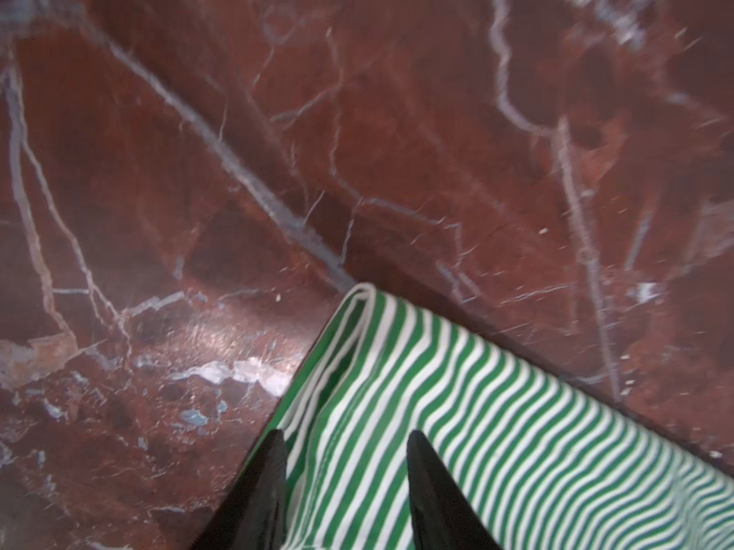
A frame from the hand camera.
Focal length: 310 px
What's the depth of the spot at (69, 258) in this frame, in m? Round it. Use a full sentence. The spot at (69, 258) lies at roughly 0.11 metres from the camera.
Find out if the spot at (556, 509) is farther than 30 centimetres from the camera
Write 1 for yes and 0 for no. 0
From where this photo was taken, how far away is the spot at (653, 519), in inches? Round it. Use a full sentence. Seen from the camera, the spot at (653, 519) lies at a depth of 7 inches.
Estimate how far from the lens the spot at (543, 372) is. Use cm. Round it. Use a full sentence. Seen from the camera, the spot at (543, 372) lies at a depth of 15 centimetres.
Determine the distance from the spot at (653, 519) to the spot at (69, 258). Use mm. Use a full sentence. The distance separating the spot at (653, 519) and the spot at (69, 258) is roughly 314 millimetres.
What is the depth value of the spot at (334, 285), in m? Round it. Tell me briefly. The depth of the spot at (334, 285) is 0.13 metres.
